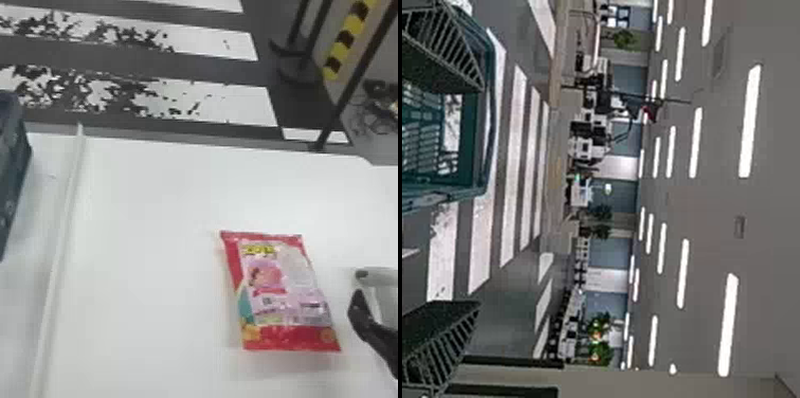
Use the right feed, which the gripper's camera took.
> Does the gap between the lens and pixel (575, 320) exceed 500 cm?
yes
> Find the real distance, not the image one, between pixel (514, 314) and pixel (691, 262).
about 302 cm
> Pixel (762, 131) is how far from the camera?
about 373 cm
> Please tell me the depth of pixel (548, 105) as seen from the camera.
about 625 cm
